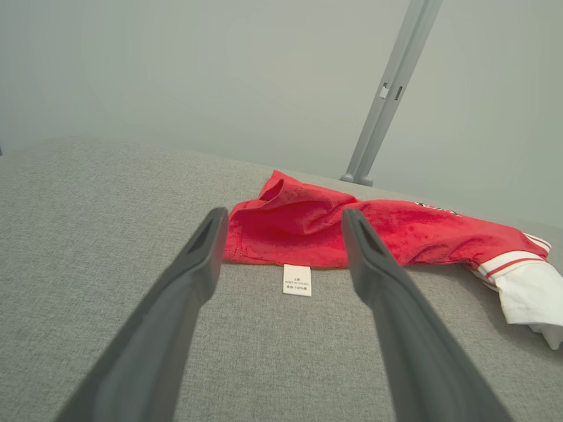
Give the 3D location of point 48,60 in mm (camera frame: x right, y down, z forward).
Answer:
(-487, -316, 562)

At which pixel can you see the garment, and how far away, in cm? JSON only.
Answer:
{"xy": [417, 233], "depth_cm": 30.8}

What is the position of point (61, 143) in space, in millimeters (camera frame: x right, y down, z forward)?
(-300, -93, 375)

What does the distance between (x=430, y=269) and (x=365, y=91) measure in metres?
0.50

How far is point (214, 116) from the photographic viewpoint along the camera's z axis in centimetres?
67.6

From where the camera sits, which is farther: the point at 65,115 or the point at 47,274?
the point at 65,115

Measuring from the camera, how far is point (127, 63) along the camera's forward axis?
0.58m

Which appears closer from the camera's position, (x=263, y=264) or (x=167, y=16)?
(x=263, y=264)

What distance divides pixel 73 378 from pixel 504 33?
91.1 centimetres

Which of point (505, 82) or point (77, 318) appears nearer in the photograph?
point (77, 318)

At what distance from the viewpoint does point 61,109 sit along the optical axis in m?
0.63

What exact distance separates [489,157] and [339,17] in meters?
0.57

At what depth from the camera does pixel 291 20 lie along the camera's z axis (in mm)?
563

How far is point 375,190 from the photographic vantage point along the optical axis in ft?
1.55

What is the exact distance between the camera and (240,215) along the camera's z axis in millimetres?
269

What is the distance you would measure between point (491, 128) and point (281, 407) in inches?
33.79

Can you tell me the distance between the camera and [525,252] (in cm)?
29.7

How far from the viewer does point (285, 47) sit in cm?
59.4
